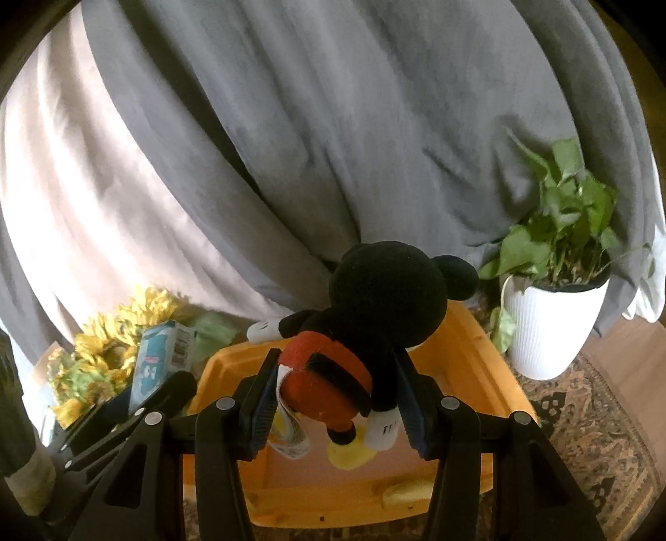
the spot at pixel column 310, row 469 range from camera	251 millimeters
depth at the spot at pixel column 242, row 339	322 millimeters
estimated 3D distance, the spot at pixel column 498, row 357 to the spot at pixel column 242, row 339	295 millimeters
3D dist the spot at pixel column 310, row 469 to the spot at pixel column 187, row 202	370 millimeters
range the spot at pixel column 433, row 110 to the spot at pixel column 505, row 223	197 millimeters
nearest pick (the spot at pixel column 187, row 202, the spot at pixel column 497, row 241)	the spot at pixel column 187, row 202
